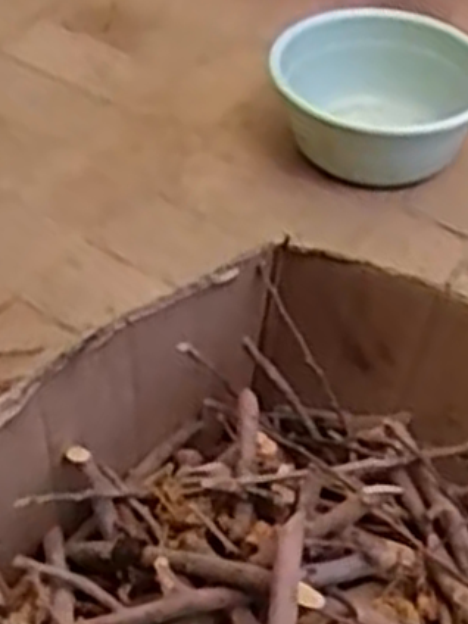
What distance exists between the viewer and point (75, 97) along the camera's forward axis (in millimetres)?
1451

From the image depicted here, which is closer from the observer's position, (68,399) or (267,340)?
(68,399)

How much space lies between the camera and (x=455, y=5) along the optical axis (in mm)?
1693

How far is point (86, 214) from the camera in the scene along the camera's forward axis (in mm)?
1274

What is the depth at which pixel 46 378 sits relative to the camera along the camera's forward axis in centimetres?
76.2

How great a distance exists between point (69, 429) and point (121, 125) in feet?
2.181

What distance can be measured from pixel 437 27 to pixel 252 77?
249mm

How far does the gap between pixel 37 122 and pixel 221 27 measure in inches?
13.38

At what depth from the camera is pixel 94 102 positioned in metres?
1.444

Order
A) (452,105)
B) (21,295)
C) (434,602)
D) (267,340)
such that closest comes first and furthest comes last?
(434,602) < (267,340) < (21,295) < (452,105)

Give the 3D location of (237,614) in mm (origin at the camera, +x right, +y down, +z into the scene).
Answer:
(2, 201, 718)

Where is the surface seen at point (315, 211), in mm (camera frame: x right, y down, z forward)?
(99, -119, 1318)

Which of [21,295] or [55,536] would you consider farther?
[21,295]

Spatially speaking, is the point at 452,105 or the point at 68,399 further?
the point at 452,105

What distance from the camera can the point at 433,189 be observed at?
4.401ft

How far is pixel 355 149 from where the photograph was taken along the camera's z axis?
1.346m

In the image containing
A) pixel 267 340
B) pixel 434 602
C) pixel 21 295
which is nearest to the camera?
pixel 434 602

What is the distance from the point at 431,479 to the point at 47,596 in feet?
0.999

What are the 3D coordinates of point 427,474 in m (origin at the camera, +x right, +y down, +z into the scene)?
(0.151, 0.127, 0.838)

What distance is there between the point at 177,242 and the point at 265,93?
300 mm

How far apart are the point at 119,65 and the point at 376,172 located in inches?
15.22

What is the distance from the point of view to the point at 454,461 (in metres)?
0.871

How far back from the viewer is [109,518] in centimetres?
80.5
